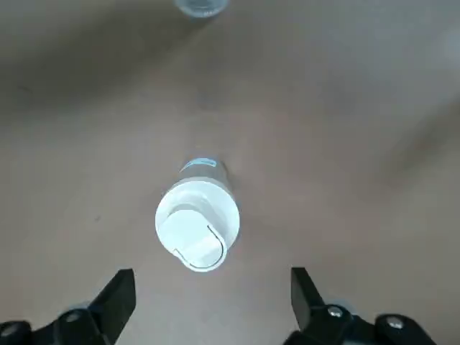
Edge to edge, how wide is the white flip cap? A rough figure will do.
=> The white flip cap is approximately 6 cm in width.
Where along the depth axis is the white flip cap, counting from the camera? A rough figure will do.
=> The white flip cap appears at a camera distance of 16 cm.
